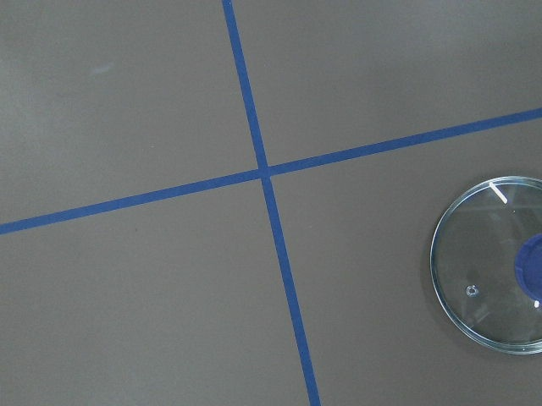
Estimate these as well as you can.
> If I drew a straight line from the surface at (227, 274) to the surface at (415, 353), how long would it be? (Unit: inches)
8.0
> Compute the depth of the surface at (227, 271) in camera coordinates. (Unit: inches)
15.6
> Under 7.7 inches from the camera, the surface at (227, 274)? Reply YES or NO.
NO
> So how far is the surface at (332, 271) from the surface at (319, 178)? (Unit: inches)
3.7
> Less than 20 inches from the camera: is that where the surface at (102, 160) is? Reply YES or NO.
YES
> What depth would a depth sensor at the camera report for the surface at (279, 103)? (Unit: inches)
16.0
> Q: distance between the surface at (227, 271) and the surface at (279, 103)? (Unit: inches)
7.1
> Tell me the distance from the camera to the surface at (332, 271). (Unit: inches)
15.6
